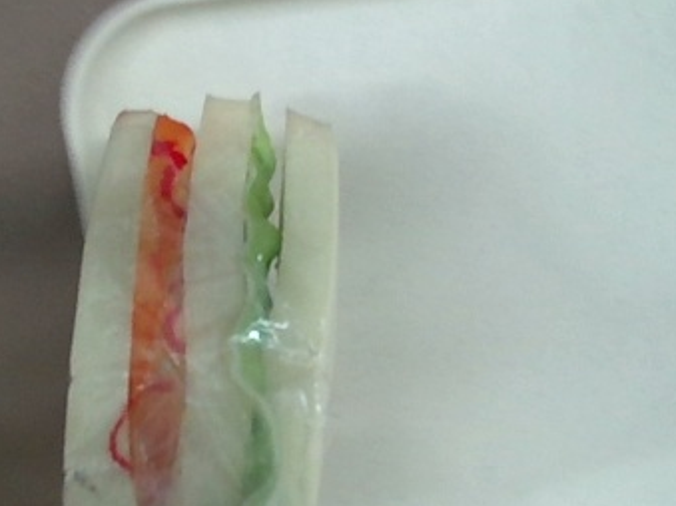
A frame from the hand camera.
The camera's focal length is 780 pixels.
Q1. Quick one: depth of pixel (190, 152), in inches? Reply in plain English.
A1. 5.4 inches from the camera.

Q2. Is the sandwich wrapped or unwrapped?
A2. It looks wrapped in clear plastic.

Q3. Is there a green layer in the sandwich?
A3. Yes, there is.

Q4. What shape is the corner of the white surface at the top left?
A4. Rounded

